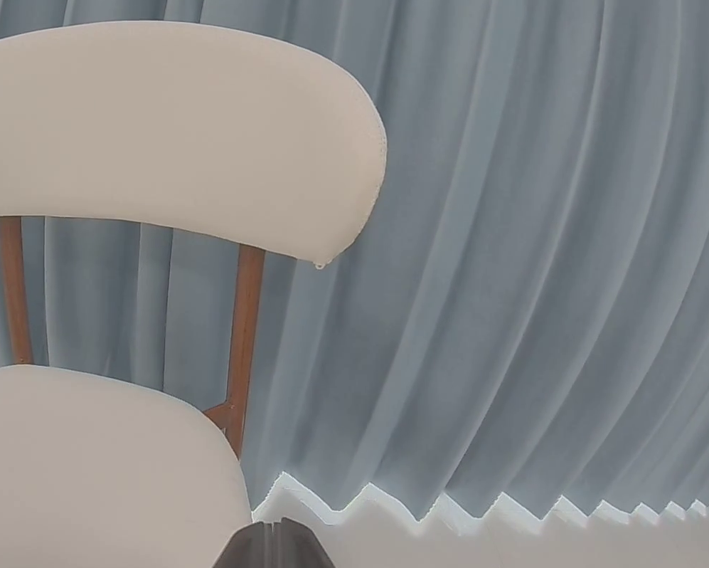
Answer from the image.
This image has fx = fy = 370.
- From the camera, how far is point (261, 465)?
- About 642mm from the camera.
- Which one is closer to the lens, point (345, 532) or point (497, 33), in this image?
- That's point (497, 33).
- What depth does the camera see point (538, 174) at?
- Point (538, 174) sits about 596mm away.
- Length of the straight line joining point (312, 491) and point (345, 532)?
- Around 120mm.
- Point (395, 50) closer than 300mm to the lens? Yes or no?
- No.
